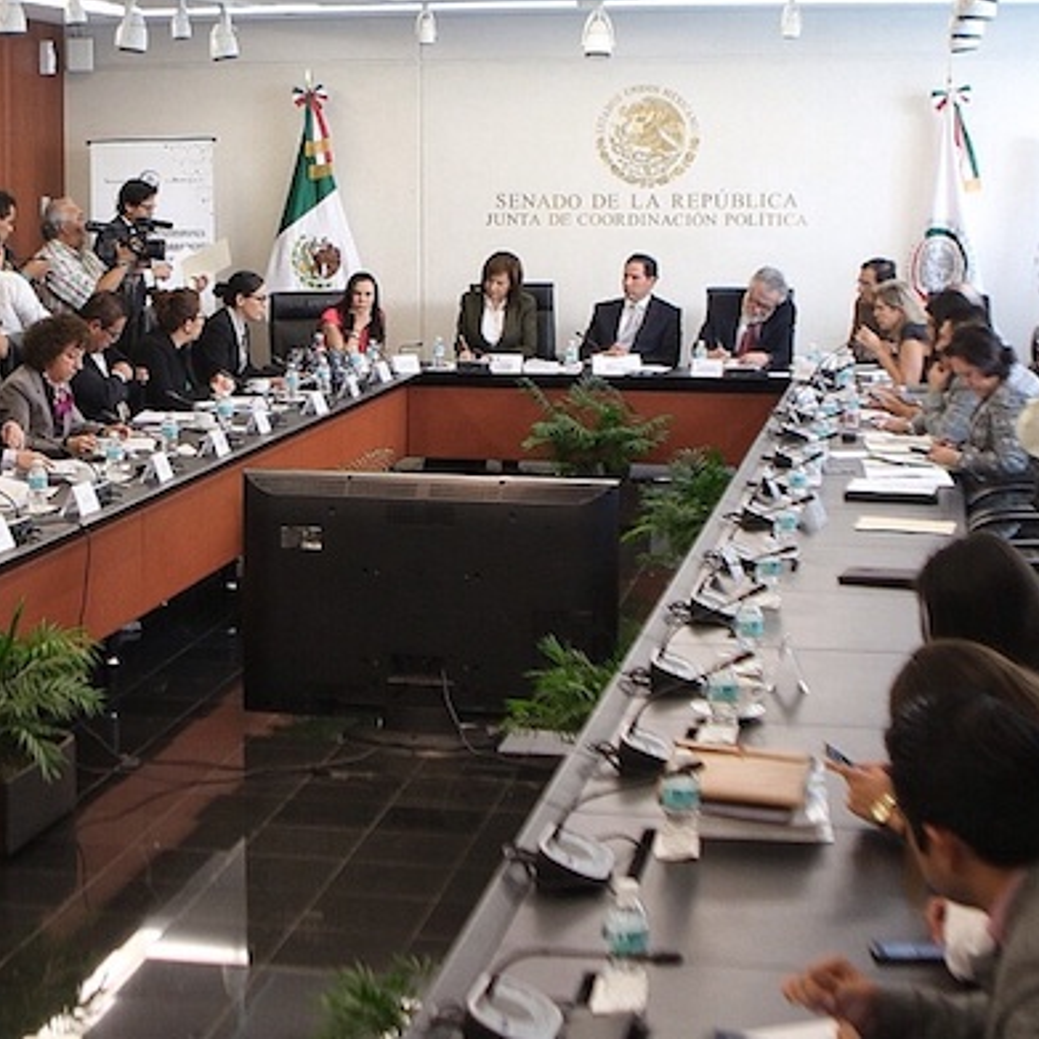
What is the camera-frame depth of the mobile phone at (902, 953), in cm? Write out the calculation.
Opposite edges: (869, 953), (943, 954)
Real span parallel to the image plane ≈ 9.3 cm
Apparent span = sqrt((943 - 869)^2 + (954 - 953)^2) = 74 px
Focal length ≈ 2220 px
Depth = focal length * real span / apparent span = 2220 * 9.3 / 74 = 279.0 cm
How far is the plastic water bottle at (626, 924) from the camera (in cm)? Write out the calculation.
Opposite edges: (625, 876), (625, 971)
Real span parallel to the image plane ≈ 11.9 cm
Apparent span = 971 - 876 = 95 px
Depth = focal length * real span / apparent span = 2220 * 11.9 / 95 = 278.1 cm
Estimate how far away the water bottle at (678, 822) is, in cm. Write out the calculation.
Opposite edges: (678, 771), (678, 862)
Real span parallel to the image plane ≈ 13.5 cm
Apparent span = 862 - 771 = 91 px
Depth = focal length * real span / apparent span = 2220 * 13.5 / 91 = 329.3 cm
